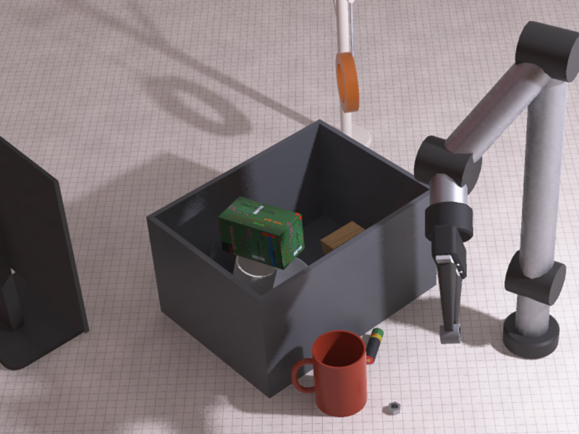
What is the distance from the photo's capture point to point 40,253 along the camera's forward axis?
7.143 feet

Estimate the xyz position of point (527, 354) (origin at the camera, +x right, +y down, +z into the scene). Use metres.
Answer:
(0.403, 0.233, 2.278)

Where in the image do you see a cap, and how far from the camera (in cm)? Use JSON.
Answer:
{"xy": [450, 335], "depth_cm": 191.6}

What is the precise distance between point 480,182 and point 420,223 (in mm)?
391

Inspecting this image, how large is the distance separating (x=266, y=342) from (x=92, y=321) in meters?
0.403

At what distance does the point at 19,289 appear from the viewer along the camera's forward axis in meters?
2.483

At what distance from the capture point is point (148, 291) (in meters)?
2.475

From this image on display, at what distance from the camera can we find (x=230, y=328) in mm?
2240

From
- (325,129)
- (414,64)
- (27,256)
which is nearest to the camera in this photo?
(27,256)

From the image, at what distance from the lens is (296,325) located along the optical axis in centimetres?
220.5

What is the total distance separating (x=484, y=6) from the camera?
3.191m

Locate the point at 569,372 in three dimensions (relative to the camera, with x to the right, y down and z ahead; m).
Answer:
(0.469, 0.261, 2.258)

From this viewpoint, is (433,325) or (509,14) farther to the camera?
(509,14)

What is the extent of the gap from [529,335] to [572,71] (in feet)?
1.766

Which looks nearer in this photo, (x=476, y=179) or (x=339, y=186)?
(x=476, y=179)

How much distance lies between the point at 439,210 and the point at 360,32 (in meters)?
1.240

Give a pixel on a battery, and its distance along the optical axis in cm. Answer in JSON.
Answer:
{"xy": [373, 345], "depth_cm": 230.5}

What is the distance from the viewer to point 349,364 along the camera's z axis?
224.6cm

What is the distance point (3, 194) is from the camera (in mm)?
2186
